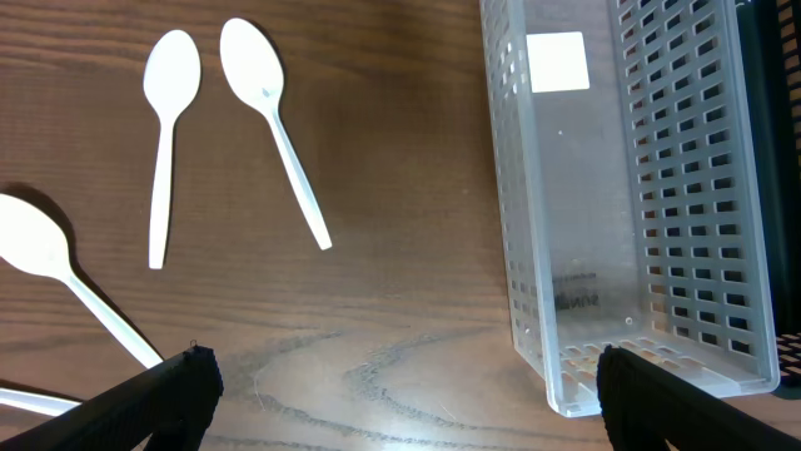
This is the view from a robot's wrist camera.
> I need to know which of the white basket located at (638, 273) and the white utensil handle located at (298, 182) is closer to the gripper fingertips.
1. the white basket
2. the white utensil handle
2
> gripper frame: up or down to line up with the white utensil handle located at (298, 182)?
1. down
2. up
1
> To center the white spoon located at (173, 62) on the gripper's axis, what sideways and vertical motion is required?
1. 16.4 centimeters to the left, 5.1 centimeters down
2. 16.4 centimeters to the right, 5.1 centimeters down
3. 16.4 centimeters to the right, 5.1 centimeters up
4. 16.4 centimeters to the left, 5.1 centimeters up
4
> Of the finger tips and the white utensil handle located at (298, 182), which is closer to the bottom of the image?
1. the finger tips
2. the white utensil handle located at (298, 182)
1
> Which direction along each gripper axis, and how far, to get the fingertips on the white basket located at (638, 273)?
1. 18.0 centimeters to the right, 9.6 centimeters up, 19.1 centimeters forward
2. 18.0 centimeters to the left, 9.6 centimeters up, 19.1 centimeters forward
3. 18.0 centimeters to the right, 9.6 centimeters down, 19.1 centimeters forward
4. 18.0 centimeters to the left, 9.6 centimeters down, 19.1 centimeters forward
3
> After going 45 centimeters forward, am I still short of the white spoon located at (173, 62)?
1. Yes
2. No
2
